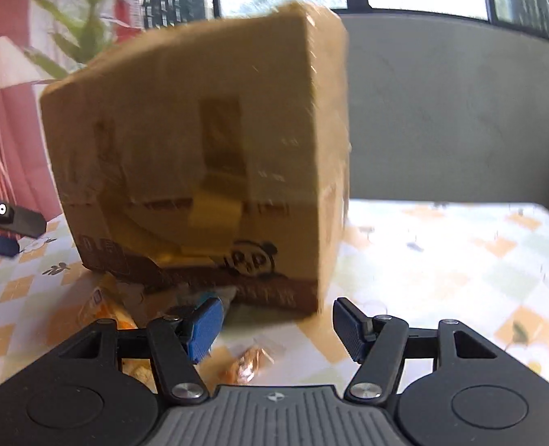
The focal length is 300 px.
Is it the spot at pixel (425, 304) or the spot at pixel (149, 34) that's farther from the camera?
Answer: The spot at pixel (425, 304).
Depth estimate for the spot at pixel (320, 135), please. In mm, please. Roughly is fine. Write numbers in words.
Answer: One hundred seventy-seven millimetres.
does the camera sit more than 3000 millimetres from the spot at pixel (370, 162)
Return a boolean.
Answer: False
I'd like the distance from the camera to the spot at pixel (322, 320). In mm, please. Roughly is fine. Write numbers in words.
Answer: Two hundred twenty-eight millimetres.
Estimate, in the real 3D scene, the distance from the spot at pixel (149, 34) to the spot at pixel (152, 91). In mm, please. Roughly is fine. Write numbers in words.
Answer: Forty-five millimetres.
